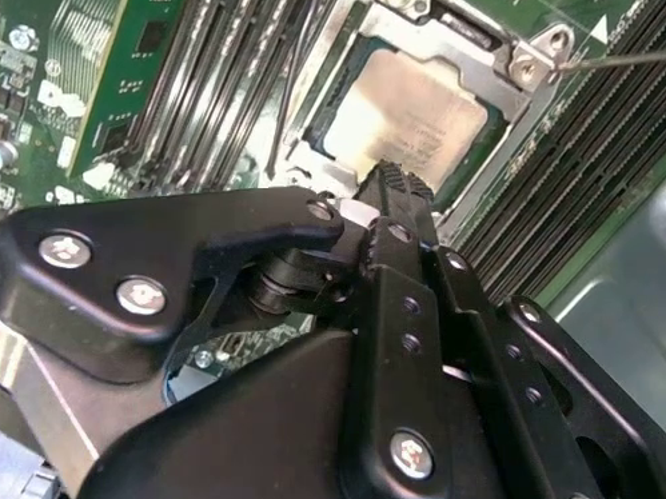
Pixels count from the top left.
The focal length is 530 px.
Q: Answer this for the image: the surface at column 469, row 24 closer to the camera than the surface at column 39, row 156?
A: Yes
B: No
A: A
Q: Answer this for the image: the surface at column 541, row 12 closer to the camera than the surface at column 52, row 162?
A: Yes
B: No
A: A
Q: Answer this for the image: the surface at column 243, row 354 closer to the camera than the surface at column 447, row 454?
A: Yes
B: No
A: B
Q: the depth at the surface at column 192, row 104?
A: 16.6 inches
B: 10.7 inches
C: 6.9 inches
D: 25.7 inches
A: C
